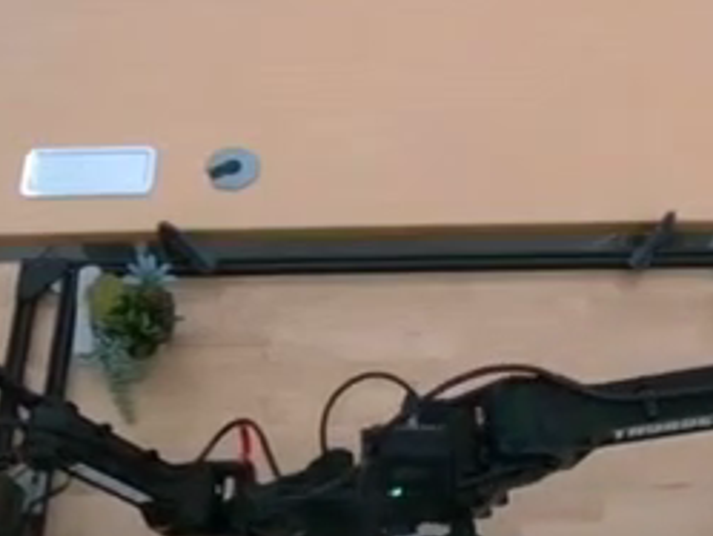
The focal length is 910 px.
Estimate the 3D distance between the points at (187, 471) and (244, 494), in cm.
6.0
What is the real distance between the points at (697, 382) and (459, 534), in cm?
26.3
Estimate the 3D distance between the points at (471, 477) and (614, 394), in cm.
12.4
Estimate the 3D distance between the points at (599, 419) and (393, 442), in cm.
15.5
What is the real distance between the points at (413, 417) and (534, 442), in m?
0.223
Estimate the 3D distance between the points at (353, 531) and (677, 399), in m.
0.364
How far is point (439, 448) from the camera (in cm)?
71.0
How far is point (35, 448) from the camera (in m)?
0.703
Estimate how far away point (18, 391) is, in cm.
72.5
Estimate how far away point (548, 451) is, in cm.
66.7
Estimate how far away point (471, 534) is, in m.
0.834
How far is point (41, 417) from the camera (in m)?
0.715
